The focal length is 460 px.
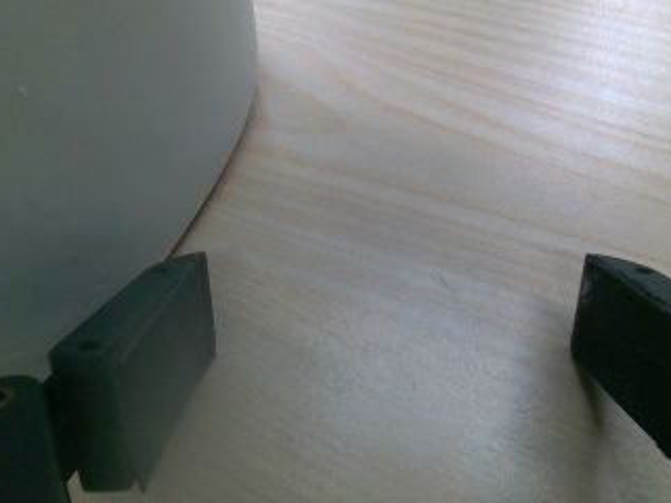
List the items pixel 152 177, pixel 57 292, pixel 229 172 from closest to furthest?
pixel 57 292 < pixel 152 177 < pixel 229 172

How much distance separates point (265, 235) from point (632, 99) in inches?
4.71

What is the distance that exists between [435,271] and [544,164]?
0.047m

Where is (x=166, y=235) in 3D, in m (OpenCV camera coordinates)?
(-0.036, -0.003, 0.100)

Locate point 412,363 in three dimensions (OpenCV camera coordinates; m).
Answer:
(0.018, 0.026, 0.106)

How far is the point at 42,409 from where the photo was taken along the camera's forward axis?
0.177 feet

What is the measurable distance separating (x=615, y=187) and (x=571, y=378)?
0.183ft

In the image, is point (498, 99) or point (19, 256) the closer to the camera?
point (19, 256)

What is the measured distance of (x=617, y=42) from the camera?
14.9 cm

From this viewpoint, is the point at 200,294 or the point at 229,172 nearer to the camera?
the point at 200,294

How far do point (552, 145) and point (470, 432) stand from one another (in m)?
0.084

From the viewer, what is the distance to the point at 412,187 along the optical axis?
124mm

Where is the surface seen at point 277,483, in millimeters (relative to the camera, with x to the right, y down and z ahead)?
(-12, 50, 98)

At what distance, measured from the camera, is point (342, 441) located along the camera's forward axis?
10.0 cm

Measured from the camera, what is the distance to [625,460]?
92 millimetres

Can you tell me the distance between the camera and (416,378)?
0.105m

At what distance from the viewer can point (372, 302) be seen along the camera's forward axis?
4.42 inches

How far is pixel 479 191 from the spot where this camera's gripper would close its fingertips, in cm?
3.6

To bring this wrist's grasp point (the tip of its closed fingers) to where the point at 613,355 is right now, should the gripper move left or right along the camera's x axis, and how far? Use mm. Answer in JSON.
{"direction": "right", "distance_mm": 38}

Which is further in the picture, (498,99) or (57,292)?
(498,99)

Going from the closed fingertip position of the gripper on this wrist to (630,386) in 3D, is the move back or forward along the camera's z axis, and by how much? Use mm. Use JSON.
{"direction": "back", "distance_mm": 34}

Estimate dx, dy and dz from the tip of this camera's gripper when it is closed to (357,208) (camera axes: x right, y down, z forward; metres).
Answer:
(-0.007, -0.018, 0.010)

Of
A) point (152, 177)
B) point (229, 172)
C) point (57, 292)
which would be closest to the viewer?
point (57, 292)

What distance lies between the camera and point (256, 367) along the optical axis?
0.109 m

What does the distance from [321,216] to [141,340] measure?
0.064m

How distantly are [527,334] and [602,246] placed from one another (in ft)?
0.106

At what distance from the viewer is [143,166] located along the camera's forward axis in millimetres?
102
